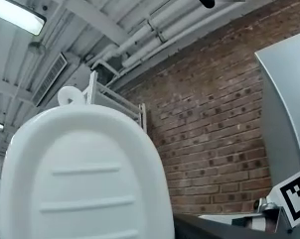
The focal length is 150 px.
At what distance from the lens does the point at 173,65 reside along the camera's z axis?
1586 millimetres

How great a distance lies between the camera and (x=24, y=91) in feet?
6.734

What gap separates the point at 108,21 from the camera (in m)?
1.491

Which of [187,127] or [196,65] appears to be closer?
[187,127]

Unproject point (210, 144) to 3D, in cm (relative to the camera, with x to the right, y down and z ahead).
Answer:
(42.3, 16.0, 108.9)

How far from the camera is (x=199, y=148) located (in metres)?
1.121

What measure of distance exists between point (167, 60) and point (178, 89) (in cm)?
43.5

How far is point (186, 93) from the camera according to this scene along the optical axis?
136.9 centimetres

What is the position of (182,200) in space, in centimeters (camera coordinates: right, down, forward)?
(25.7, 54.9, 100.3)

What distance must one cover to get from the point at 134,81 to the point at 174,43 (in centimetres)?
61.0

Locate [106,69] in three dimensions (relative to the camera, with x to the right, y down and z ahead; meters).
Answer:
(-0.495, -0.626, 1.794)

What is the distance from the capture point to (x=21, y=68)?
171.6 centimetres

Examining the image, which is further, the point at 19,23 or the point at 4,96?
the point at 4,96

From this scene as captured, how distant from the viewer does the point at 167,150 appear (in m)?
1.245

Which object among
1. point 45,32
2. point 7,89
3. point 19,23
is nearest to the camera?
point 19,23

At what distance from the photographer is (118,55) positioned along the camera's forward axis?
154.5 centimetres

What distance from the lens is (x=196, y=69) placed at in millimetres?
1403

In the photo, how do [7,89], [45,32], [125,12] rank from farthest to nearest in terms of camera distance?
[7,89], [125,12], [45,32]

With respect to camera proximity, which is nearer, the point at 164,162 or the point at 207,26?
the point at 164,162

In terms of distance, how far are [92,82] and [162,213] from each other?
3.447ft

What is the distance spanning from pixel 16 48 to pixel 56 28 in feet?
2.336

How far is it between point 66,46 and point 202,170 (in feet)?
6.617

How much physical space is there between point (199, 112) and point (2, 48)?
251.2 cm
